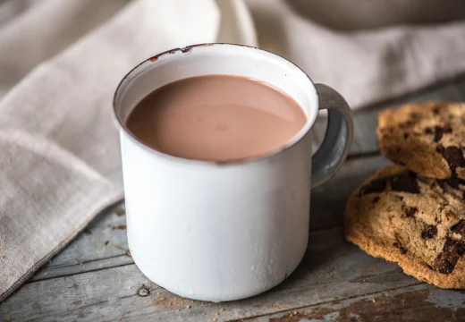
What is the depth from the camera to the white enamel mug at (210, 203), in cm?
39.8
